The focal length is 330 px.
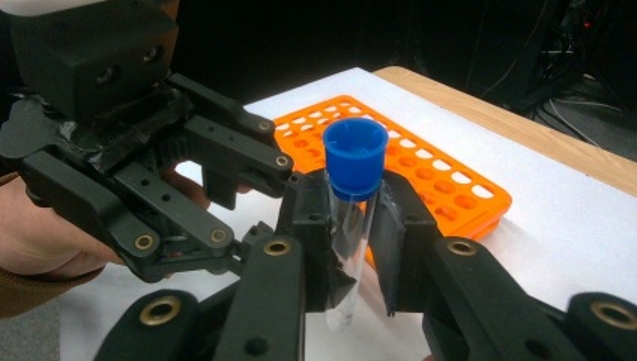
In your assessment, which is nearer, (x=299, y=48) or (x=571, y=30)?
(x=299, y=48)

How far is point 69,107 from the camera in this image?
9.9cm

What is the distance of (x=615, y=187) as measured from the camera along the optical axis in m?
0.36

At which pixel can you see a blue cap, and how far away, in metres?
[355,157], 0.069 metres

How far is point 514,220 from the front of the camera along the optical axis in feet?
1.01

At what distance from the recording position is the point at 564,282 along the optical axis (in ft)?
0.85

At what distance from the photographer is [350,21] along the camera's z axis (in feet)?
4.36

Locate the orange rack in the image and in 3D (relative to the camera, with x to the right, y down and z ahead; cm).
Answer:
[451,187], at (11.7, 0.5, 28.3)

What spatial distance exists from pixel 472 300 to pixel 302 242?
3.7 cm

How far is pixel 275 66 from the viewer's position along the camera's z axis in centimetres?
115.3

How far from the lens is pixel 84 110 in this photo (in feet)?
0.34

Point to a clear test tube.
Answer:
(346,248)

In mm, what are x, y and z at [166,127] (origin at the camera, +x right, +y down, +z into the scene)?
(-59, -21, 127)

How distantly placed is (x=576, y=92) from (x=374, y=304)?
2.01 meters

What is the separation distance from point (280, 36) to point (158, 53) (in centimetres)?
110.5

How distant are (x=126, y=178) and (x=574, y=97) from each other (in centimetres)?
211.7

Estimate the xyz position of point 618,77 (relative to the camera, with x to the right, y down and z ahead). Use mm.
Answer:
(1314, -452, 1414)

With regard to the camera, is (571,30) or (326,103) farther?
(571,30)

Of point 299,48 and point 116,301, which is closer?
point 116,301

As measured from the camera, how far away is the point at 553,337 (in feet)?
0.15
